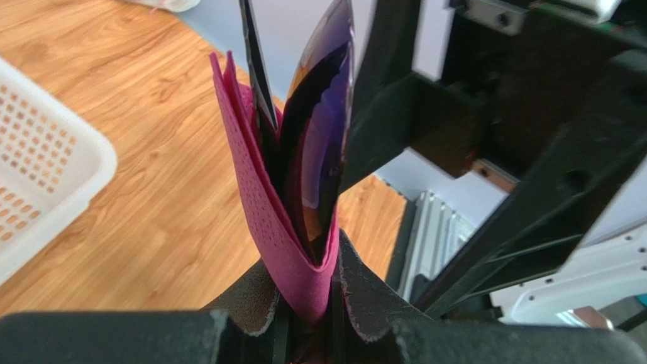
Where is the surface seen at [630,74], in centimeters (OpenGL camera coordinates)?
(9.4, 3.3, -12.7)

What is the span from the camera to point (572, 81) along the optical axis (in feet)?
0.508

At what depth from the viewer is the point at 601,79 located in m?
0.133

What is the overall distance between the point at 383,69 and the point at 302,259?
5.13 inches

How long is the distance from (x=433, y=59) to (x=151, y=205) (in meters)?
0.464

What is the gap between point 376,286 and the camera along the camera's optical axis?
9.0 cm

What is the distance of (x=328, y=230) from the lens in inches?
3.46

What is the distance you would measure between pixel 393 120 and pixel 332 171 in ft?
0.460

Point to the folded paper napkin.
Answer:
[271,218]

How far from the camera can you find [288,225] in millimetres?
84

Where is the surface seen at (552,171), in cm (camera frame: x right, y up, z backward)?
(8.2, 0.4, -14.8)

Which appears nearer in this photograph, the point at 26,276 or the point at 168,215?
the point at 26,276

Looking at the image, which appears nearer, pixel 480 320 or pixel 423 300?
pixel 423 300

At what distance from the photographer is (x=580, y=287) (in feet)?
1.409

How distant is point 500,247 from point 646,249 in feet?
1.171

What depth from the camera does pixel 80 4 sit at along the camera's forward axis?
583mm

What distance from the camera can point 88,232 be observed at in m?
0.421

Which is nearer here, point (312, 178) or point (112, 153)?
point (312, 178)
